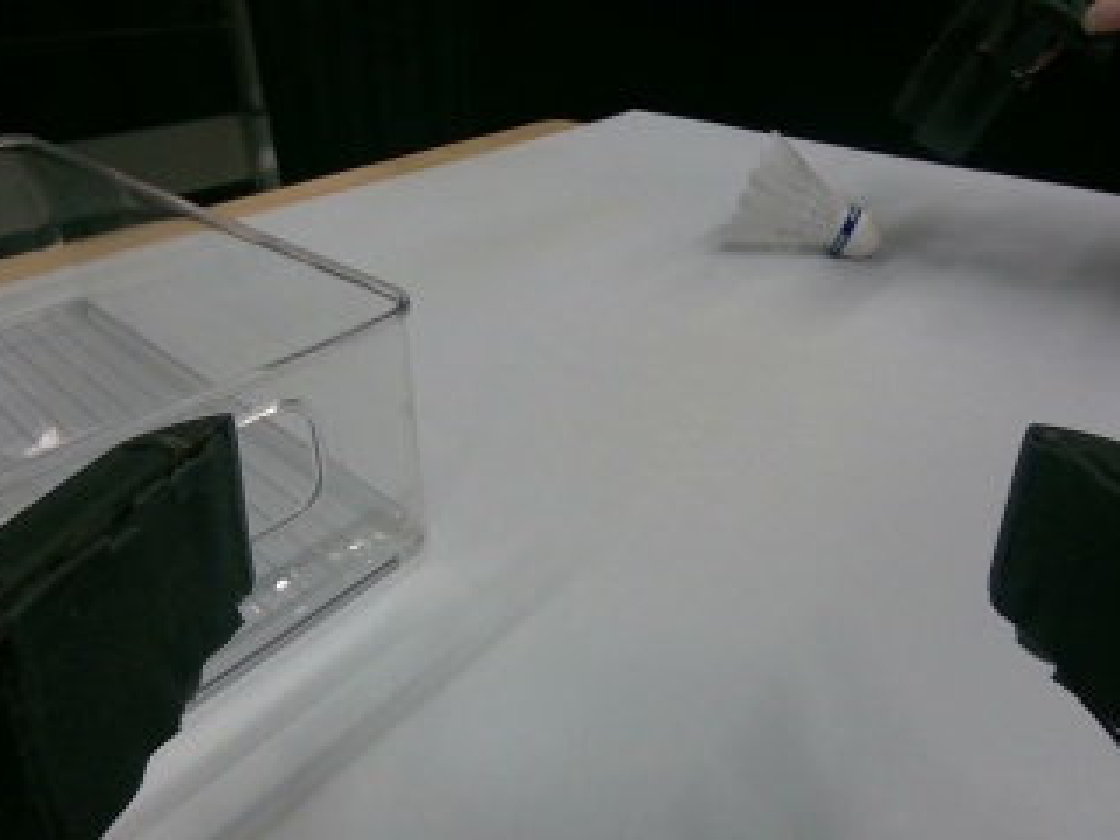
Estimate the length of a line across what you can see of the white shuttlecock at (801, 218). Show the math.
True size ≈ 7.2 cm
Endpoints: (748, 186), (862, 254)
Apparent size = sqrt((862 - 748)^2 + (254 - 186)^2) = 133 px
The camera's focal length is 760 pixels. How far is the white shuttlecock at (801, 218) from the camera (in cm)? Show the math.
Distance from the camera = focal length * true size / apparent size = 760 * 7.2 / 133 = 41.1 cm
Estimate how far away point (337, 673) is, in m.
0.187
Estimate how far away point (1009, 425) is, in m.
0.284
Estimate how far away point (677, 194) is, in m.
0.513
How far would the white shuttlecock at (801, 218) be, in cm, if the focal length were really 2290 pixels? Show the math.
Distance from the camera = focal length * true size / apparent size = 2290 * 7.2 / 133 = 124.0 cm
